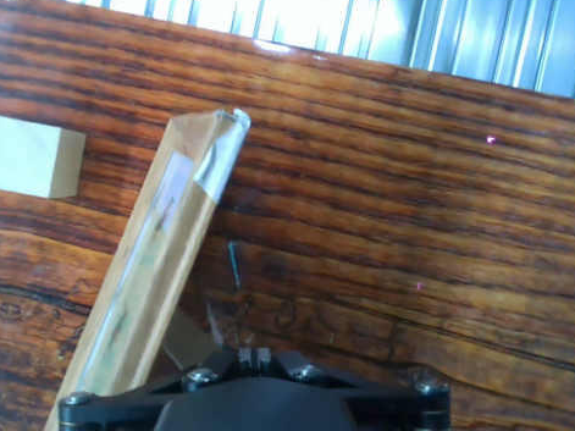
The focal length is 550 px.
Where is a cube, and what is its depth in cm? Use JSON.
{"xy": [32, 161], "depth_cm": 44.6}
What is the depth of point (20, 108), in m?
0.503
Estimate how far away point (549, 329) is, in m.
0.512
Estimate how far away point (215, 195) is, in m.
0.259
